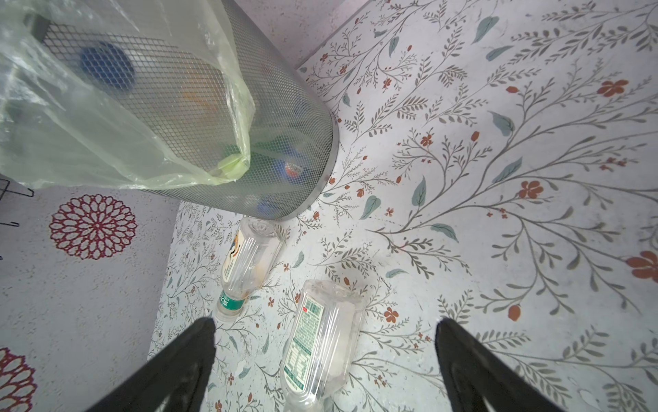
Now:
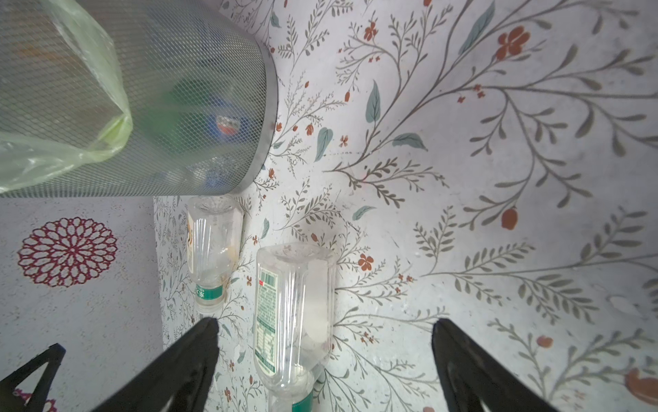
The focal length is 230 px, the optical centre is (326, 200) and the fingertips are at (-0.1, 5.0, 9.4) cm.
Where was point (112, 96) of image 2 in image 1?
[241, 144]
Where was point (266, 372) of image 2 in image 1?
[293, 388]
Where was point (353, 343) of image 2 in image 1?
[366, 383]
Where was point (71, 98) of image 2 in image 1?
[208, 134]
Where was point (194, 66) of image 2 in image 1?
[288, 126]
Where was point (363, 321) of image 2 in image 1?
[379, 365]
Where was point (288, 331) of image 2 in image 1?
[321, 357]
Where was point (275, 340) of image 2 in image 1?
[308, 361]
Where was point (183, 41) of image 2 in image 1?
[286, 107]
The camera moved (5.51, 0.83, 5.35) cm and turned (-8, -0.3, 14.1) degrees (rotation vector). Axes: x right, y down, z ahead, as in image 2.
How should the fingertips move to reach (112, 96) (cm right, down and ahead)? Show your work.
Match in image 1: (241, 144)
Lens distortion: small
With the camera's turn undone = (241, 144) rotated by (8, 0.3, -14.1) degrees = (224, 133)
Disparity in x = 224 - 112 = 112 px
Pixels from centre = 224 - 326 = -102 px
Depth = (focal length · move right - pixels from centre · move ahead) / disparity = (230 · 5.51 - (-102) · 5.35) / 112 = (1267.3 - (-545.7)) / 112 = 1813 / 112 = 16.2 cm
Right of the camera ≈ -15.1 cm
Down from the camera ≈ -6.9 cm
Offset = (right, down, depth) - fingertips = (-15.1, -6.9, 16.2) - (-0.1, 5.0, 9.4) = (-15.0, -11.9, 6.8) cm
Between the fingers? no
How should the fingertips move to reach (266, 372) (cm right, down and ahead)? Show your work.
Match in image 1: (293, 388)
Lens distortion: small
With the camera's turn undone = (293, 388) rotated by (8, 0.3, -14.1) degrees = (336, 342)
Disparity in x = 336 - 266 = 70 px
Pixels from centre = 336 - 326 = 10 px
Depth = (focal length · move right - pixels from centre · move ahead) / disparity = (230 · 5.51 - 10 · 5.35) / 70 = (1267.3 - 53.5) / 70 = 1213.8 / 70 = 17.3 cm
Right of the camera ≈ -4.6 cm
Down from the camera ≈ 12.1 cm
Offset = (right, down, depth) - fingertips = (-4.6, 12.1, 17.3) - (-0.1, 5.0, 9.4) = (-4.5, 7.1, 7.9) cm
Between the fingers? no
